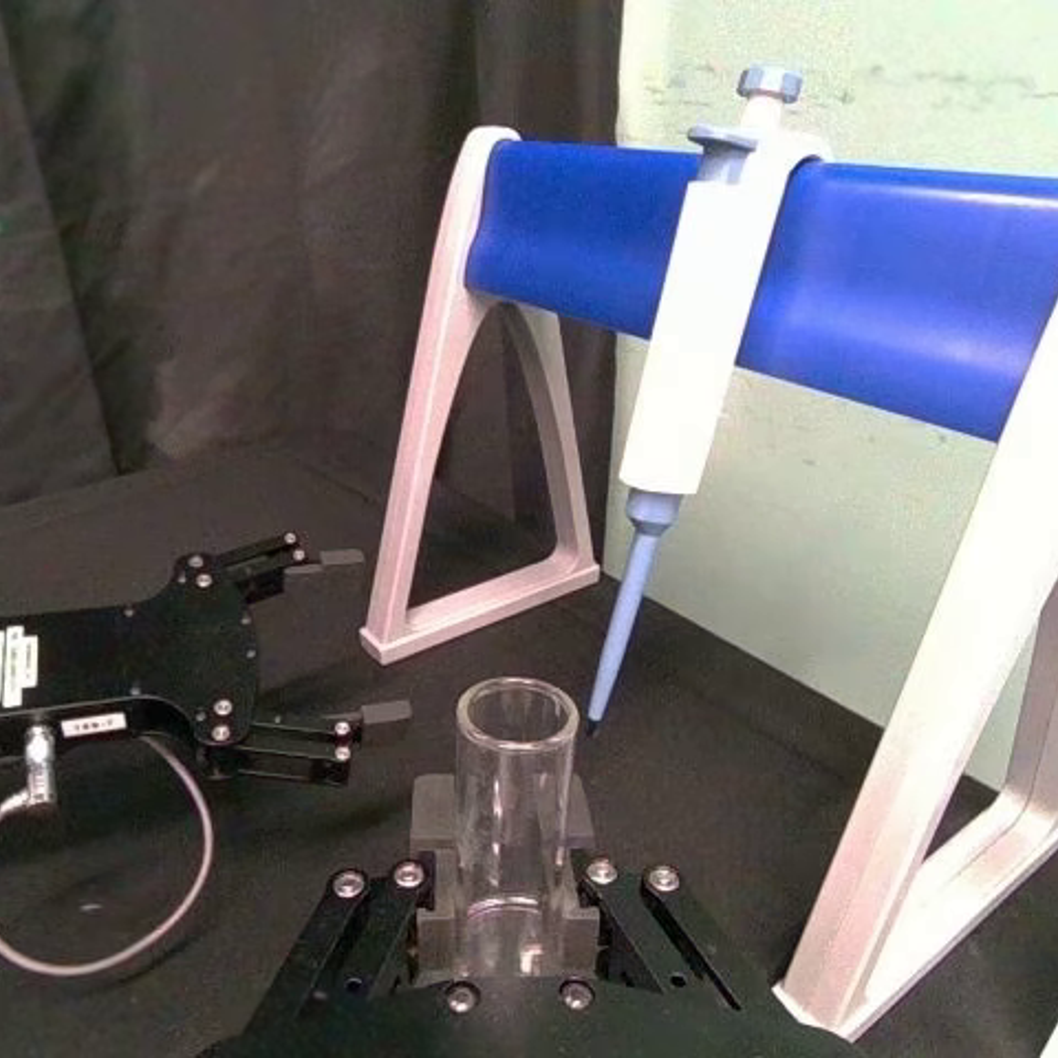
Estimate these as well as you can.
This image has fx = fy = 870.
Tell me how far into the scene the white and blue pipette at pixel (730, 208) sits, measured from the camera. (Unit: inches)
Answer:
10.6
